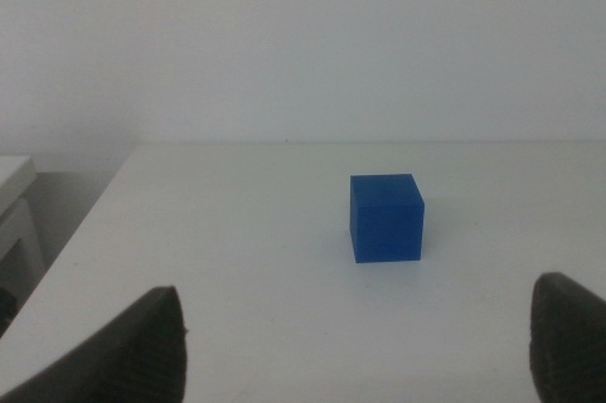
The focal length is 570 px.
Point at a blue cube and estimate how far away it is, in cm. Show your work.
Location: (384, 217)
Edge pixels: (387, 175), (387, 261)
Size in pixels = 261 − 175 = 86 px
True size ≈ 6.7 cm
Depth = focal length × true size ÷ size in pixels = 570 × 6.7 ÷ 86 = 44.4 cm
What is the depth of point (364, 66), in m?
0.612
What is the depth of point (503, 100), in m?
0.630
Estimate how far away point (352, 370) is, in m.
0.337
